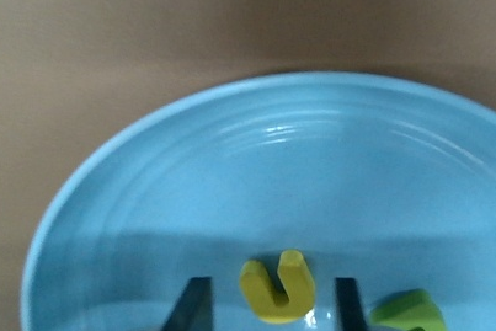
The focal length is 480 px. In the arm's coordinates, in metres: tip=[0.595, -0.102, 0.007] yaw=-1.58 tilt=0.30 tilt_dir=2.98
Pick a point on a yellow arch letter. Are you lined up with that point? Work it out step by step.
Yellow arch letter: at (276, 288)
Spot straight below the gripper: (271, 302)
Gap right in the image ≈ 0.001 m
Gap up in the image ≈ 0.000 m
Image right, in the arm's axes = (cos(yaw), sin(yaw)) = (cos(-1.58), sin(-1.58)) = (-0.009, -1.000)
Image up, in the arm's axes = (-sin(yaw), cos(yaw)) = (1.000, -0.009)
Move = gap right × image right + gap up × image up = 0.001 × (-0.009, -1.000) + 0.000 × (1.000, -0.009) = (0.000, -0.001) m
Goal = tip + move = (0.595, -0.102) + (0.000, -0.001) = (0.595, -0.103) m
Distance to move = √(0.000² + (-0.001)²) = 0.001 m
Lined up (within 0.02 m)? 0.001 < 0.02, so yes
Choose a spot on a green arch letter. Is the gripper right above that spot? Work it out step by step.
Green arch letter: at (420, 319)
Spot straight below the gripper: (271, 302)
Gap right in the image ≈ 0.052 m
Gap up in the image ≈ -0.009 m
Image right, in the arm's axes = (cos(yaw), sin(yaw)) = (cos(-1.58), sin(-1.58)) = (-0.009, -1.000)
Image up, in the arm's axes = (-sin(yaw), cos(yaw)) = (1.000, -0.009)
Move = gap right × image right + gap up × image up = 0.052 × (-0.009, -1.000) + (-0.009) × (1.000, -0.009) = (-0.009, -0.052) m
Goal = tip + move = (0.595, -0.102) + (-0.009, -0.052) = (0.586, -0.154) m
Distance to move = √((-0.009)² + (-0.052)²) = 0.053 m
Lined up (within 0.02 m)? 0.053 ≥ 0.02, so no
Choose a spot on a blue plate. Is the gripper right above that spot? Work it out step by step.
Blue plate: at (335, 156)
Spot straight below the gripper: (271, 302)
Gap right in the image ≈ 0.022 m
Gap up in the image ≈ 0.052 m
Image right, in the arm's axes = (cos(yaw), sin(yaw)) = (cos(-1.58), sin(-1.58)) = (-0.009, -1.000)
Image up, in the arm's axes = (-sin(yaw), cos(yaw)) = (1.000, -0.009)
Move = gap right × image right + gap up × image up = 0.022 × (-0.009, -1.000) + 0.052 × (1.000, -0.009) = (0.052, -0.022) m
Goal = tip + move = (0.595, -0.102) + (0.052, -0.022) = (0.647, -0.124) m
Distance to move = √(0.052² + (-0.022)²) = 0.056 m
Lined up (within 0.02 m)? 0.056 ≥ 0.02, so no
